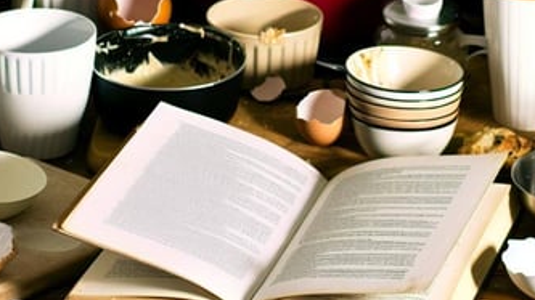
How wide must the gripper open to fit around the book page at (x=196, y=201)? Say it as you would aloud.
seventeen centimetres
